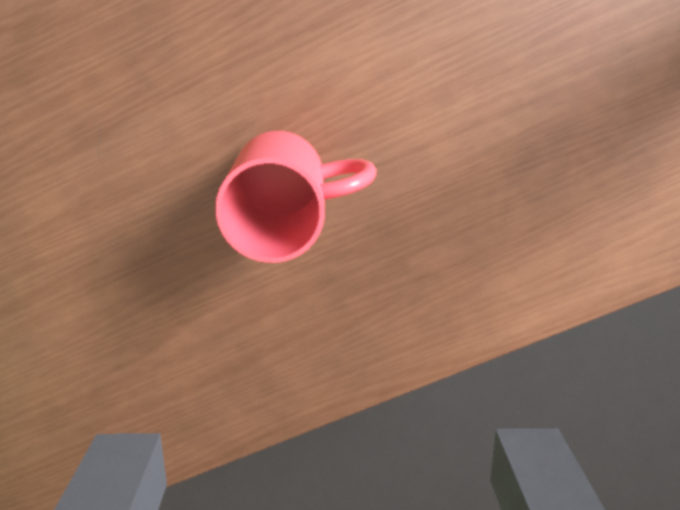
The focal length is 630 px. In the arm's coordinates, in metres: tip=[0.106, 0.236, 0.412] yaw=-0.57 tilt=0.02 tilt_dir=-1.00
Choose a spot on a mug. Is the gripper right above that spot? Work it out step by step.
Mug: at (281, 197)
Where the gripper would land: (319, 149)
Error right in the image ≈ -0.029 m
Error up in the image ≈ -0.035 m
Image right, in the arm's axes = (cos(yaw), sin(yaw)) = (cos(-0.57), sin(-0.57)) = (0.842, -0.540)
Image up, in the arm's axes = (-sin(yaw), cos(yaw)) = (0.540, 0.842)
Move = error right · image right + error up · image up = -0.029 · (0.842, -0.540) + (-0.035) · (0.540, 0.842) = (-0.043, -0.014) m
Goal = tip + move = (0.106, 0.236) + (-0.043, -0.014) = (0.063, 0.222) m
Length of the move = √((-0.043)² + (-0.014)²) = 0.045 m
Lined up (within 0.02 m)? 0.045 ≥ 0.02, so no
